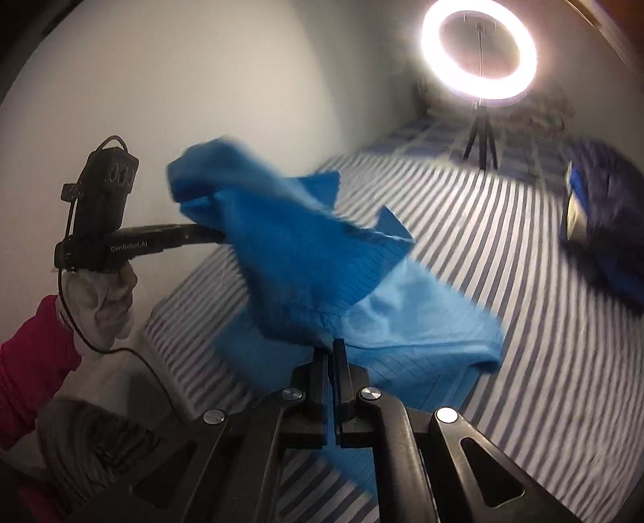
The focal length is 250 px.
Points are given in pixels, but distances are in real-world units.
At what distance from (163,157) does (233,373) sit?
0.406 metres

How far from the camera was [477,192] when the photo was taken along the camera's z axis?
430mm

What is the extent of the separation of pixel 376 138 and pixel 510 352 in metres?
0.760

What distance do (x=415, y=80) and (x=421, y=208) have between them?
78.0cm

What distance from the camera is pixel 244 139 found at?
45.2 cm

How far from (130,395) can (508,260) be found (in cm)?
79.9

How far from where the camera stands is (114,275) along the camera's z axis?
150 millimetres

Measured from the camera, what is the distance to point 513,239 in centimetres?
33.9

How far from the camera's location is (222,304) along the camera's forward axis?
44.3 centimetres

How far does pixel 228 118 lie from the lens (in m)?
0.402

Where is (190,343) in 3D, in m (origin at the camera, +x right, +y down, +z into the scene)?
(-0.250, 0.131, 0.409)

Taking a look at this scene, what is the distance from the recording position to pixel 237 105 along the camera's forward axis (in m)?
0.399

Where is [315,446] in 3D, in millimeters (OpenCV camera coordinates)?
(-2, 57, 67)

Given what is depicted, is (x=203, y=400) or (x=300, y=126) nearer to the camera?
(x=203, y=400)

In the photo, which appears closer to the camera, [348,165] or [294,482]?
[294,482]

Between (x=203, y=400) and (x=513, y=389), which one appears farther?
(x=203, y=400)

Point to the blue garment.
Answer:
(302, 262)

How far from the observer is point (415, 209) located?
453 millimetres
